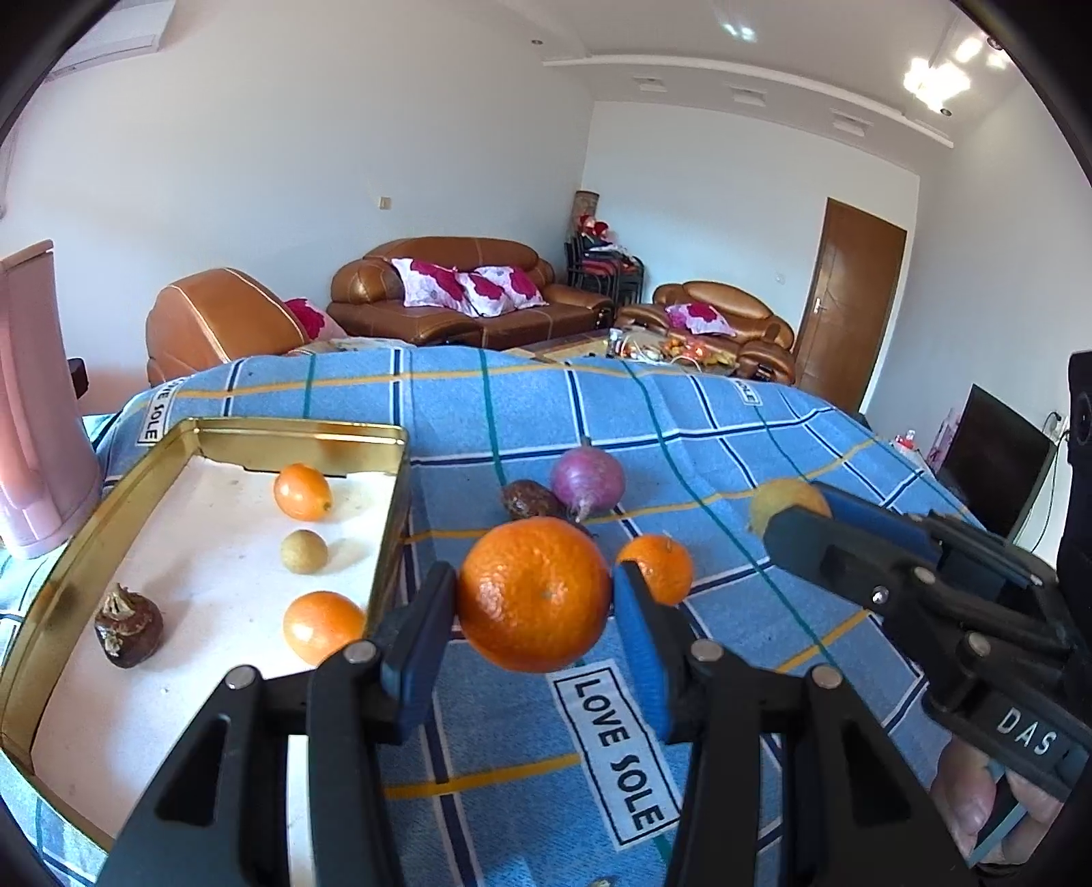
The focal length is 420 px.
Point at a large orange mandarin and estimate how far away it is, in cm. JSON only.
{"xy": [534, 594], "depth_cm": 10.5}
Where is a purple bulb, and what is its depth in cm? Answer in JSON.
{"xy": [586, 481], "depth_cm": 27.4}
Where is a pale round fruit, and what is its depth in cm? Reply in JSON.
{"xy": [306, 549], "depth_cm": 20.1}
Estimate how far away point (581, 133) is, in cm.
338.9
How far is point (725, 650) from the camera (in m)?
0.074
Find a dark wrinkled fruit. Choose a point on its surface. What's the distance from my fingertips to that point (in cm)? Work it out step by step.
Where the fingertips would meet: pixel (533, 575), depth ≈ 13.1 cm
Dark wrinkled fruit: pixel (531, 497), depth ≈ 27.0 cm
Ahead = object depth − fingertip depth = 27.0 − 13.1 = 13.9 cm
Right of the fingertips ≈ -0.1 cm
Down from the fingertips ≈ -1.5 cm
Total distance = √(ahead² + right² + down²) = √(13.9² + (-0.1)² + (-1.5)²) = 14.0 cm
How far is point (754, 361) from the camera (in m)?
2.826
